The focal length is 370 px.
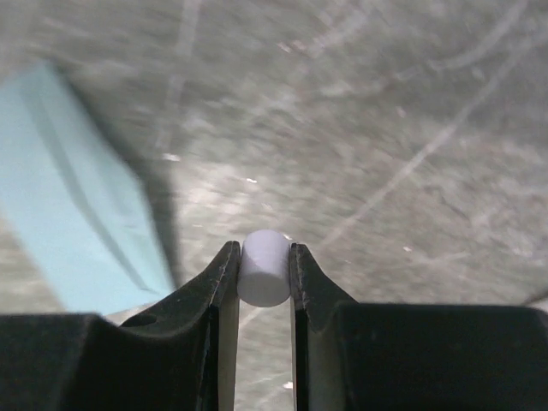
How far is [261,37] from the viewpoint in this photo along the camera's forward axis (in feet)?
0.845

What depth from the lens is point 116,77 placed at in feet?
0.931

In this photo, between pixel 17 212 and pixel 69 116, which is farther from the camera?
pixel 17 212

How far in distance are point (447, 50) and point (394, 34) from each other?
3.7 centimetres

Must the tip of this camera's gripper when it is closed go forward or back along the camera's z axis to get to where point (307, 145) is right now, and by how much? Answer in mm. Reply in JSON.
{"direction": "forward", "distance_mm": 130}

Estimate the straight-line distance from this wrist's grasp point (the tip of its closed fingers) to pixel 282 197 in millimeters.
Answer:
150

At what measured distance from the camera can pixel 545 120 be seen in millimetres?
247

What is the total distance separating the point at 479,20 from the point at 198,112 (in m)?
0.202

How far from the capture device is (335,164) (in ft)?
0.921

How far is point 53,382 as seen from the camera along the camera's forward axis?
34mm

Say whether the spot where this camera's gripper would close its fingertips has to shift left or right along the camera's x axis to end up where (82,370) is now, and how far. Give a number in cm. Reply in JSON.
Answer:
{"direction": "left", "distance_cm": 1.8}

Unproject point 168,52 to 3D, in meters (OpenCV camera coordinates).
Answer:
(-0.077, -0.111, 0.271)

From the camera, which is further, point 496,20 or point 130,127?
point 130,127

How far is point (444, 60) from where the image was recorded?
0.801 ft

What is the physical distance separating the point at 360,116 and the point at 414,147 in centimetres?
4.5

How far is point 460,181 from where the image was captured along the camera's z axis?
0.888ft

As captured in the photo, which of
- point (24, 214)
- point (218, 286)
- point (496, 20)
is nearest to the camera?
point (218, 286)

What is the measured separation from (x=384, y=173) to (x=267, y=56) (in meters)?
0.120

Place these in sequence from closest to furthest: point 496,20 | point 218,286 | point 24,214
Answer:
point 218,286 → point 496,20 → point 24,214

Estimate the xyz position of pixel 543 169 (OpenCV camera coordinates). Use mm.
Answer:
(193, -26, 258)

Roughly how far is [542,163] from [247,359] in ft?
0.986

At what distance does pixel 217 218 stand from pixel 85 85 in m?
0.146

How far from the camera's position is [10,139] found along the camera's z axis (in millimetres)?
315

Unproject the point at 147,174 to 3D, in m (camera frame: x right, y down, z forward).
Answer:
(-0.104, -0.026, 0.308)

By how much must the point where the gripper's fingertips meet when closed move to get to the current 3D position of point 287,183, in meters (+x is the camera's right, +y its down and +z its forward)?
(0.012, -0.035, 0.143)

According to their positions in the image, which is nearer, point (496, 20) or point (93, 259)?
point (496, 20)

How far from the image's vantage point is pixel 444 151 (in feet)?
0.870
